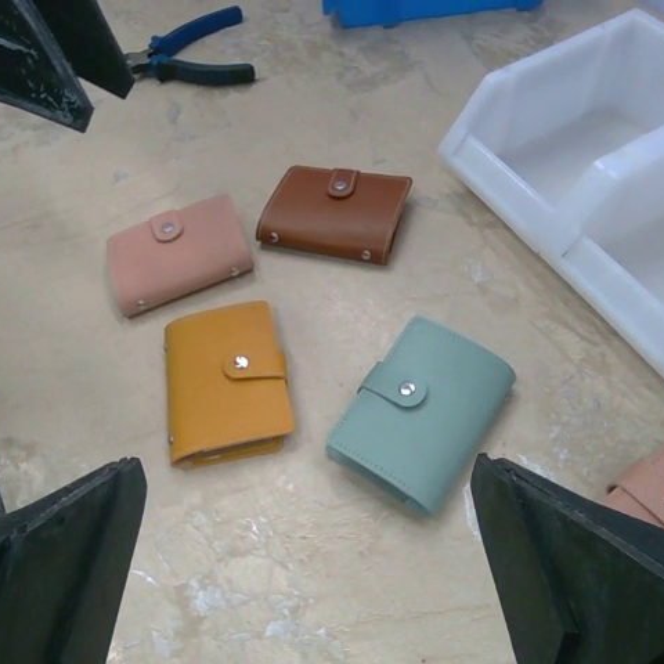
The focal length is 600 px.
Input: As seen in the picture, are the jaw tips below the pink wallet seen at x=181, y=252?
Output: Yes.
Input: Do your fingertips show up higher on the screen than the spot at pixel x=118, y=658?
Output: Yes.
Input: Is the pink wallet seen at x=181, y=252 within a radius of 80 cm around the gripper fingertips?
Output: Yes.
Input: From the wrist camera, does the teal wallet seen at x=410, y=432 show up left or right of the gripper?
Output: Right.
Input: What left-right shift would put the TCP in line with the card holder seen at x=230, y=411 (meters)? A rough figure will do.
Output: 0.05 m to the left.
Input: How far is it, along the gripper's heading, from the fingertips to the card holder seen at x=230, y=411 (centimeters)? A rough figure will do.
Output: 17 cm.
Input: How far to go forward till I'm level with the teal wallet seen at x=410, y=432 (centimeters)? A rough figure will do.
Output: 14 cm.
